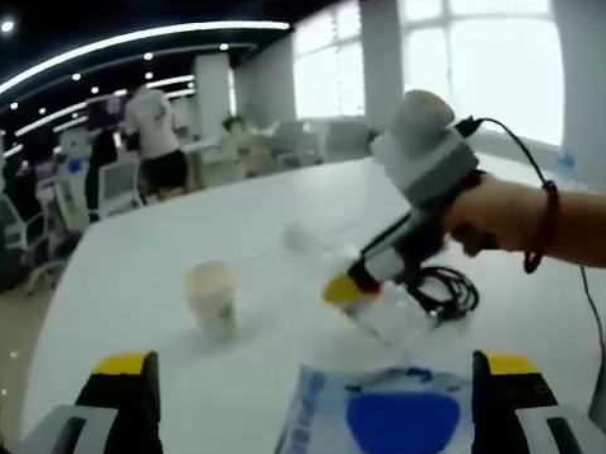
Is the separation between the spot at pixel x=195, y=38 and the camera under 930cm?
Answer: Yes
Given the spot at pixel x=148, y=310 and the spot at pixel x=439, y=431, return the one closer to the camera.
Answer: The spot at pixel x=439, y=431
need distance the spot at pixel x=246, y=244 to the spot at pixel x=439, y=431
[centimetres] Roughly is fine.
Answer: Roughly 48cm
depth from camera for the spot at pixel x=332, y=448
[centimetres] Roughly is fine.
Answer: Roughly 17cm
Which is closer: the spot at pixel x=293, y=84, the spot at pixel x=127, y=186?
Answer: The spot at pixel x=127, y=186
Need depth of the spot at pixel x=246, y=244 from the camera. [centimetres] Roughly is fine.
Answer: Roughly 55cm
